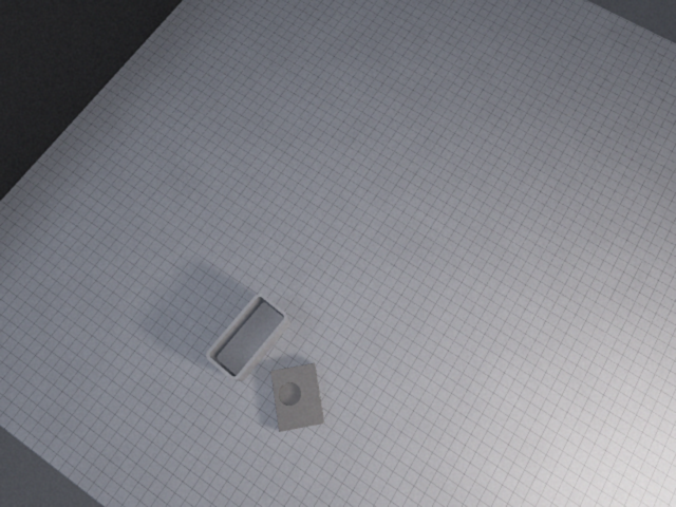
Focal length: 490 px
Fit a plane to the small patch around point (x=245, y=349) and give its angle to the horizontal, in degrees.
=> approximately 0°
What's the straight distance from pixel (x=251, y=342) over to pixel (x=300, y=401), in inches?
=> approximately 4.0 inches
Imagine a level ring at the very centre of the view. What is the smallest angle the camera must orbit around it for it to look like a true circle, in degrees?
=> approximately 16°
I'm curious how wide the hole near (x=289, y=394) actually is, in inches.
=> approximately 1.1 inches
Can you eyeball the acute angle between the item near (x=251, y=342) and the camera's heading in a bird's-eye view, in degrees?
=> approximately 38°
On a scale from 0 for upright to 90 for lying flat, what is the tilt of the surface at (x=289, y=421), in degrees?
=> approximately 90°
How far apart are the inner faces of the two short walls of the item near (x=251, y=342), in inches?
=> approximately 3.8 inches
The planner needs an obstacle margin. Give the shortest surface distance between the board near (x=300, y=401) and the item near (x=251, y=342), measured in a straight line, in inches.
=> approximately 0.8 inches
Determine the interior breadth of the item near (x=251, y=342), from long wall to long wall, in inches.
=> approximately 1.7 inches
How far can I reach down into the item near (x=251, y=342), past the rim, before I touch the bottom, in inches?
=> approximately 1.6 inches
